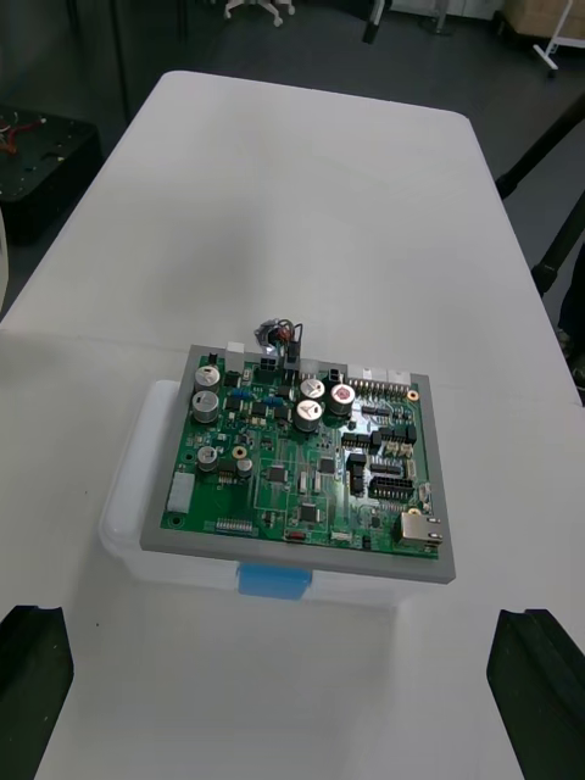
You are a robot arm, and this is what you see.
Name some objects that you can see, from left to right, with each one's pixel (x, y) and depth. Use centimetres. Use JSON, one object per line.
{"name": "black metal box", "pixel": [46, 161], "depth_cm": 182.7}
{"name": "white chair base", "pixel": [230, 5], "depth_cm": 373.0}
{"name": "green circuit board", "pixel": [346, 483], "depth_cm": 31.7}

